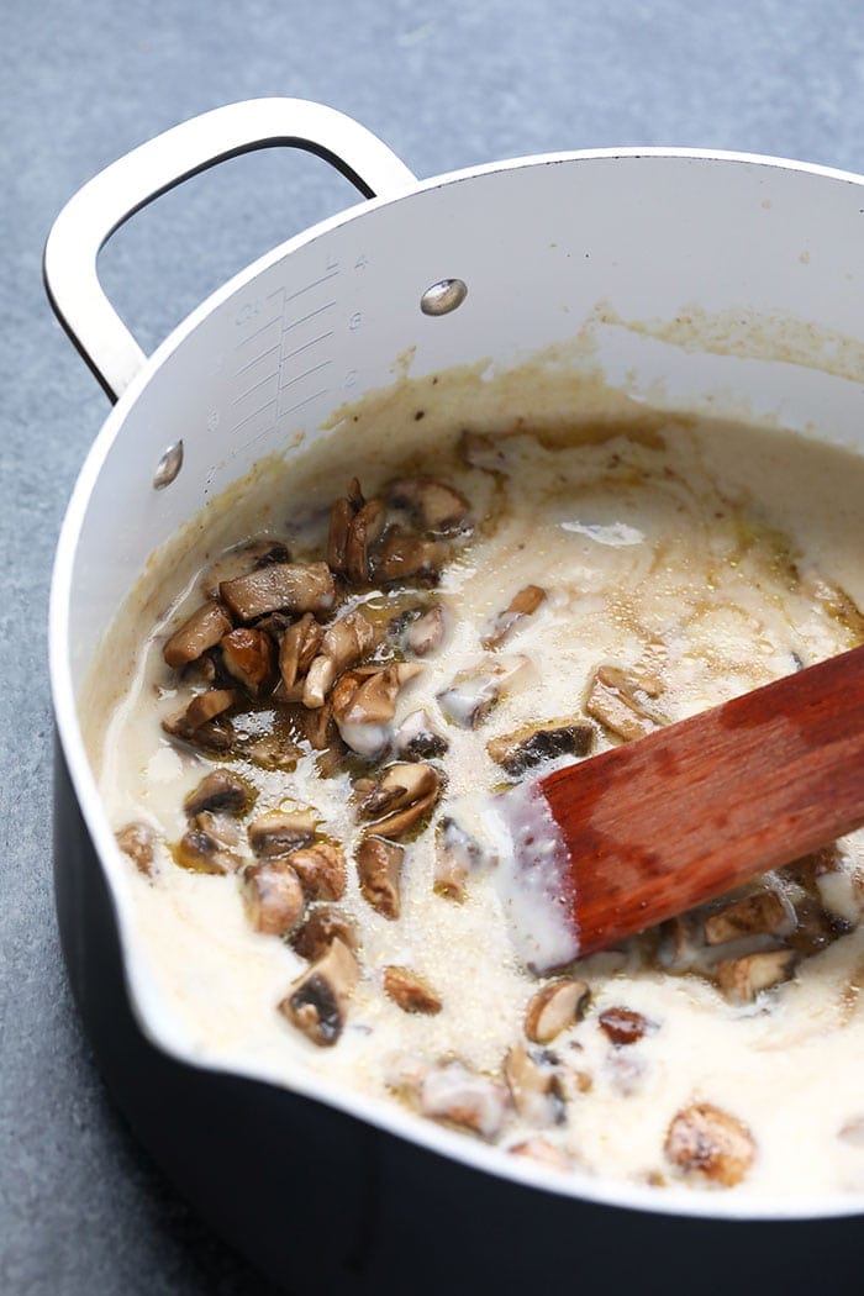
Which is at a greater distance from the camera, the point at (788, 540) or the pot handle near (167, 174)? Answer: the point at (788, 540)
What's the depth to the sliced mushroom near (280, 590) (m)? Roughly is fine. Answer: around 0.70 meters
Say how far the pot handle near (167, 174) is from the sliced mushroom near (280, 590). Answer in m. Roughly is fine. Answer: around 0.12 meters
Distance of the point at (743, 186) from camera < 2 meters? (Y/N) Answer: Y
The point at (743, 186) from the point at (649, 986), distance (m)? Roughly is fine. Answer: around 0.21 meters
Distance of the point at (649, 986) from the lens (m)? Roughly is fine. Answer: around 0.66 meters
